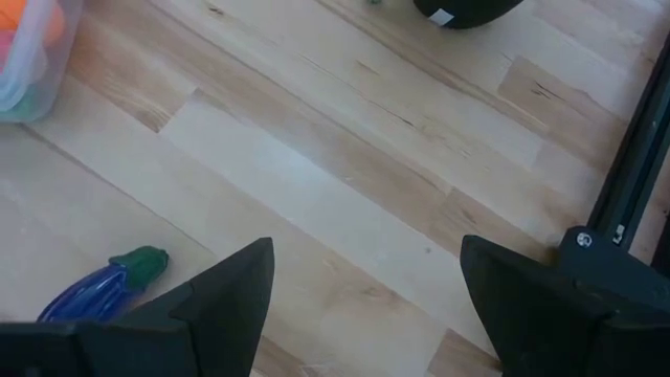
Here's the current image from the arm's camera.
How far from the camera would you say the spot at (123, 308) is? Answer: 19.0 cm
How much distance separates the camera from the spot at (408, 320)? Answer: 22.4 cm
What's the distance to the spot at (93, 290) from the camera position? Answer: 18.3 cm
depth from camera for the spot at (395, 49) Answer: 27.0 cm
